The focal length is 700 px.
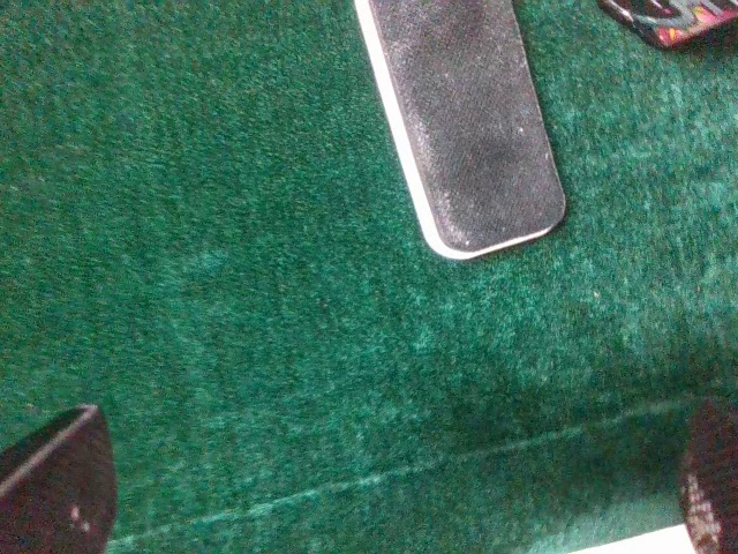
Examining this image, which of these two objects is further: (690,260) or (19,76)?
(690,260)

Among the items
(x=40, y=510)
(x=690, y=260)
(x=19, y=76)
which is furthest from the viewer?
(x=690, y=260)

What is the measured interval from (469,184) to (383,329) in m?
0.081

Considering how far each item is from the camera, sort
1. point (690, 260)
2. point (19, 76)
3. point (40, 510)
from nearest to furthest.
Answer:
point (40, 510), point (19, 76), point (690, 260)

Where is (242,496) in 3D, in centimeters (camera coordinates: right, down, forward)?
(-6.2, 10.1, 32.8)

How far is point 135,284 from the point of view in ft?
1.030

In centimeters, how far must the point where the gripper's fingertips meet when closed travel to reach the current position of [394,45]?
19.7

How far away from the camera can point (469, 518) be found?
0.336 metres

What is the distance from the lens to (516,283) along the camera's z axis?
12.79 inches

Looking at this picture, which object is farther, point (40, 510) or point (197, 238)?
point (197, 238)

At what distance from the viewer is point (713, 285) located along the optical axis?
0.331 meters

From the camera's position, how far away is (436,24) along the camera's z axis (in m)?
0.277

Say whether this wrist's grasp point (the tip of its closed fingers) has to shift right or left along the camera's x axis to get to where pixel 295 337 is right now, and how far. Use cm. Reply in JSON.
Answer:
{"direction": "left", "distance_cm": 4.0}

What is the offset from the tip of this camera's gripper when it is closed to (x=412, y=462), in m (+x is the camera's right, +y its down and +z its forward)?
(0.014, 0.055, 0.208)

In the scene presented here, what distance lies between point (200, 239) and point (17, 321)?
3.45 inches

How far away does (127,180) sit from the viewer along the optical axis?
30.8 cm

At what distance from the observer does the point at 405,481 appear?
33.2 cm

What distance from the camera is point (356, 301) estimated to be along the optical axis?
12.64 inches

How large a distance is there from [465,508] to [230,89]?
0.221 meters

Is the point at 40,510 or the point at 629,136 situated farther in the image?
the point at 629,136

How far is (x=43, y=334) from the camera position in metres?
0.314

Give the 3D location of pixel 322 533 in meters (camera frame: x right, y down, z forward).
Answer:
(-0.025, 0.119, 0.333)

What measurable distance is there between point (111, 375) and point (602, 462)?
0.764 ft

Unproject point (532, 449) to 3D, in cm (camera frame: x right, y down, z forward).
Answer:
(7.5, 8.0, 33.4)

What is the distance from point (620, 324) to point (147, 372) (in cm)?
22.0

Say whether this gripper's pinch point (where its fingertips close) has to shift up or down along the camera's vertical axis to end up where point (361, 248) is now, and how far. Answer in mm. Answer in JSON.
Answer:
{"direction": "up", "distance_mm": 45}

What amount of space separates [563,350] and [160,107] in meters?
0.212
